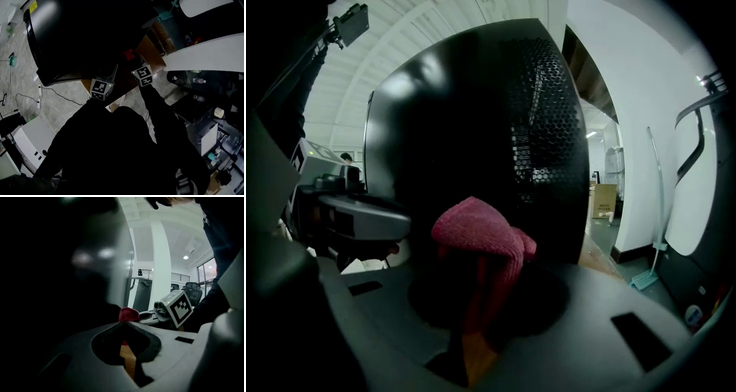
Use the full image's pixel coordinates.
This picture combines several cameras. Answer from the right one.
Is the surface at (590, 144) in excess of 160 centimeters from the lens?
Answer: Yes
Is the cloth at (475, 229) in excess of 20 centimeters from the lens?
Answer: No
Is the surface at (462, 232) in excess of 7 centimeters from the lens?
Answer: Yes
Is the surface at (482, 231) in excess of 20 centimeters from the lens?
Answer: No
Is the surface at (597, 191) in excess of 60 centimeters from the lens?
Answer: Yes
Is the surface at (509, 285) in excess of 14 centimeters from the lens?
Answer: No
